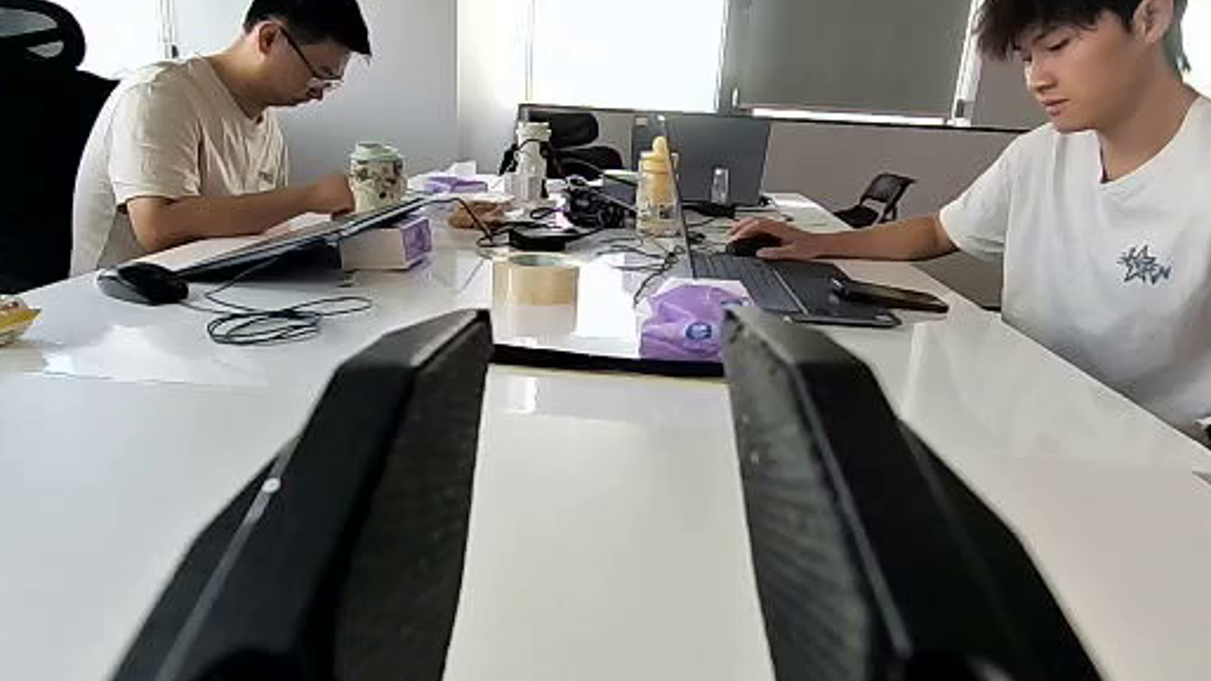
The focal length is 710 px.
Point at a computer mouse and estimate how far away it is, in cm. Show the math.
Pixel: (140, 283)
Edge pixels: (97, 283), (187, 283)
Span in the image = 187 - 97 = 90 px
Real span ~ 9.9 cm
Distance = focal length * real span / span in the image = 710 * 9.9 / 90 = 78.1 cm
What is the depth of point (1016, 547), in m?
0.06
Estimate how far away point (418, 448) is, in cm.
7.1
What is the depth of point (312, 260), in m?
0.97
